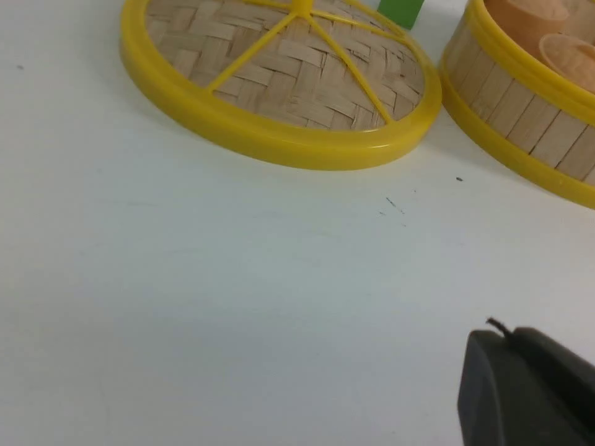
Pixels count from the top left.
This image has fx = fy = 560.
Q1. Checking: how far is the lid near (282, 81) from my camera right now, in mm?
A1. Estimated at 335 millimetres.

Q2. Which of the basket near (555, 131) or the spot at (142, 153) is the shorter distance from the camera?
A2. The spot at (142, 153) is in front.

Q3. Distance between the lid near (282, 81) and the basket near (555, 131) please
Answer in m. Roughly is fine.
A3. 0.17 metres or so.

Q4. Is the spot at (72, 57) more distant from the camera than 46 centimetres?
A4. no

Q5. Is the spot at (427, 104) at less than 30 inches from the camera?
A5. yes

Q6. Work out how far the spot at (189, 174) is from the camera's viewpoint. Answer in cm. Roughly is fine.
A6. 29 centimetres.

